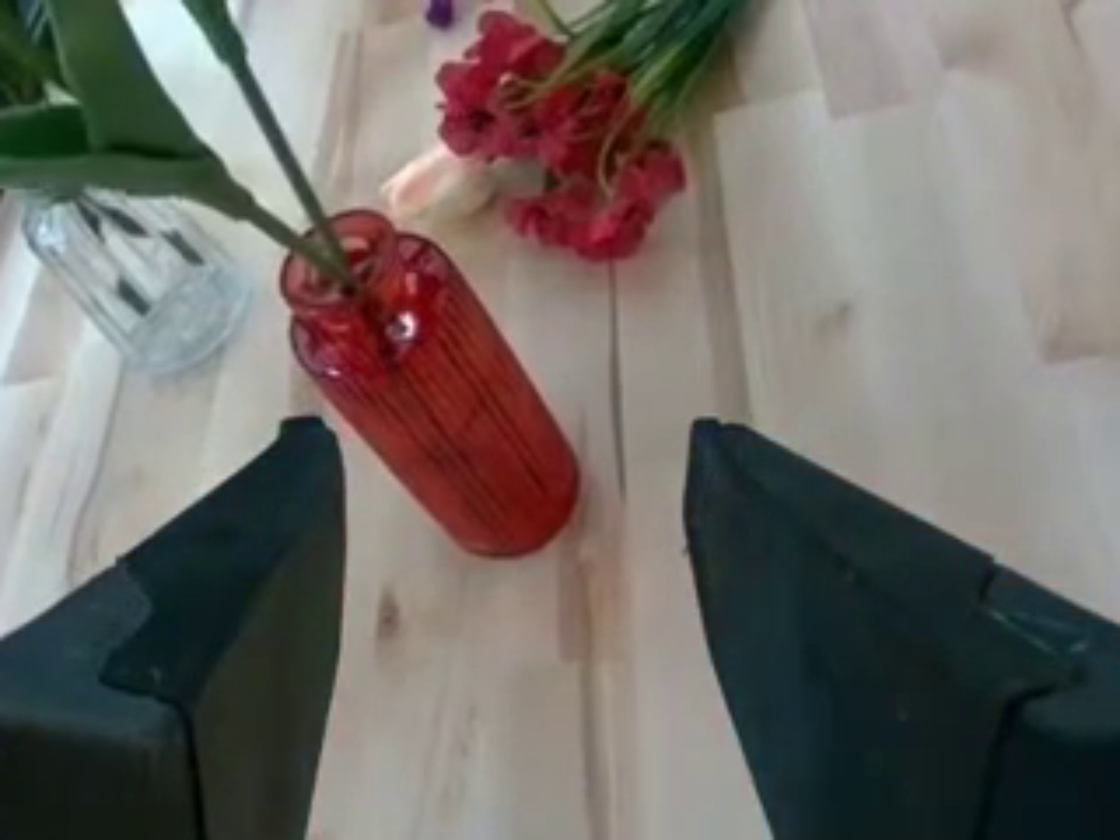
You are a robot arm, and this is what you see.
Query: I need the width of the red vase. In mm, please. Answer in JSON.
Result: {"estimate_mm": 49}
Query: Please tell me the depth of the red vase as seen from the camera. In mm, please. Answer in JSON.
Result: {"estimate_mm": 314}
